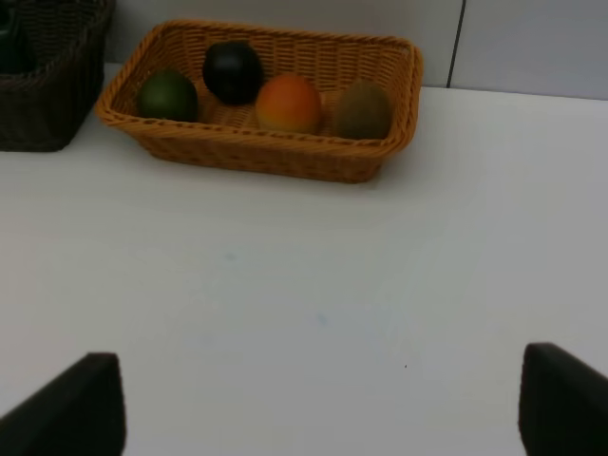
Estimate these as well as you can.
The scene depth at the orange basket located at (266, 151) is 20.6 in.
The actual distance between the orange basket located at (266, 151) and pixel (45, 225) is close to 8.2 in.
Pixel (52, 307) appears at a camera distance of 18.0 in.
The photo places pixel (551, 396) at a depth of 3.9 in.
